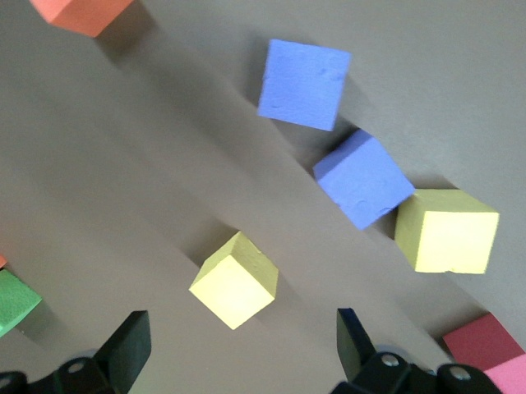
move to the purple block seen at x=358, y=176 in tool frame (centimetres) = right by 8.9, up by 6.6, forward by 10.7
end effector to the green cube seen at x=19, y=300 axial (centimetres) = 22.1
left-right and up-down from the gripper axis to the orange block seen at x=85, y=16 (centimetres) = left by 14.1, up by 20.1
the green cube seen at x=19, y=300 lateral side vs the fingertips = left
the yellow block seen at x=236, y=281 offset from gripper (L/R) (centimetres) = left by 1.5
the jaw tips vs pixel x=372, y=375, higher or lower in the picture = higher
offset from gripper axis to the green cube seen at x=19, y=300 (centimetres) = left by 29.2, down by 9.2
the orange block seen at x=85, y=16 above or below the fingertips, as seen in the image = above
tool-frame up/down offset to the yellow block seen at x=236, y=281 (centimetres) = down by 3.6
